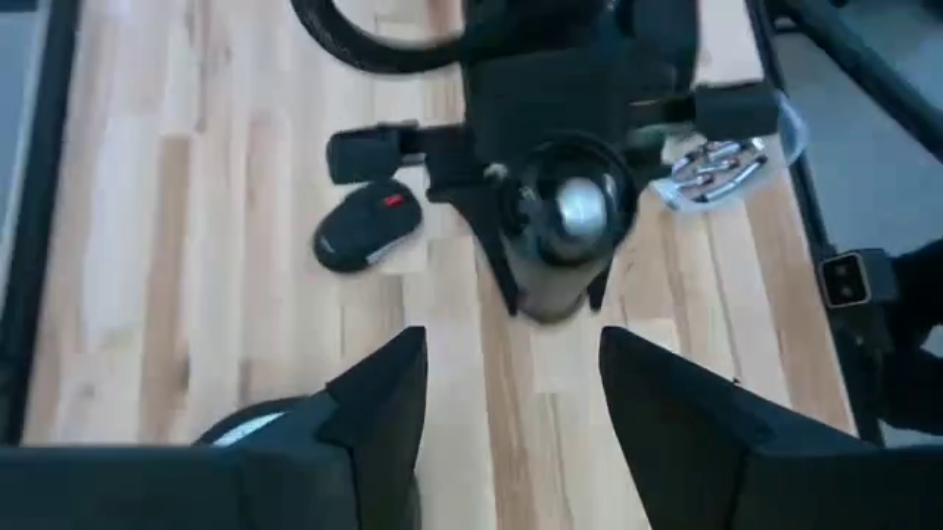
[request] Would a 1 in advance of the TCP along its approach vector fall short of the dark cylindrical flashlight at (560, 221)?
[reply] yes
[request] sideways and vertical correction to aim the gripper at the dark cylindrical flashlight at (560, 221)? Give it in inches.
[reply] Adjust 0.7 in right and 0.7 in up.
[request] With respect to the gripper, is the black computer mouse at (369, 228) located on the left or on the right?
[reply] Left.
[request] Compute the distance along the gripper's forward axis from the finger tips to the black computer mouse at (369, 228). Give it in inches.
[reply] It's 13.0 in.
